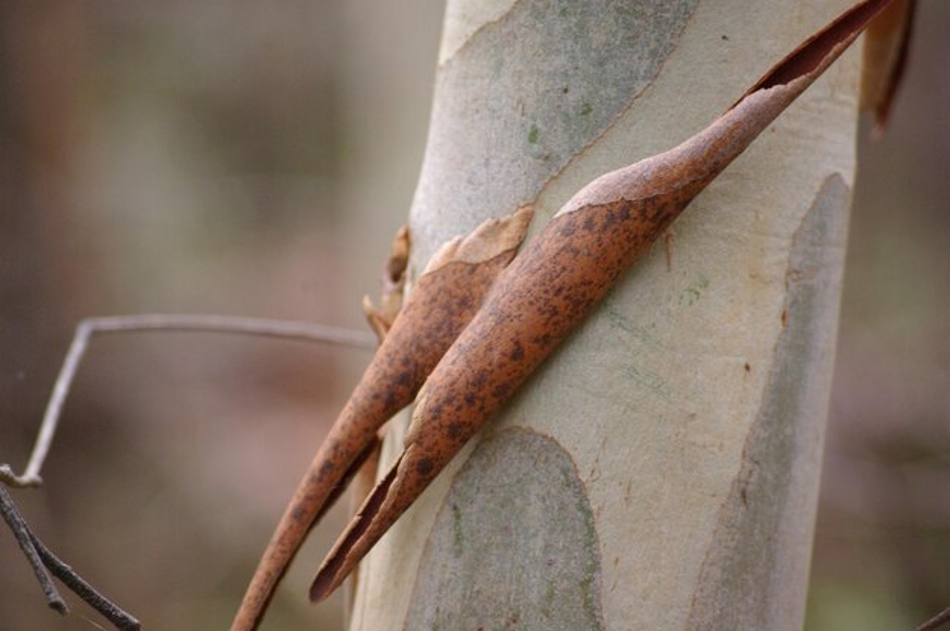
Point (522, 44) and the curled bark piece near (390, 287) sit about 7.6 centimetres from each other.
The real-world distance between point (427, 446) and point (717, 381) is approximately 7.1 centimetres.
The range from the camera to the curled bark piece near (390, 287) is 38.6 centimetres.
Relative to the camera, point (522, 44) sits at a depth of 35.4 centimetres.
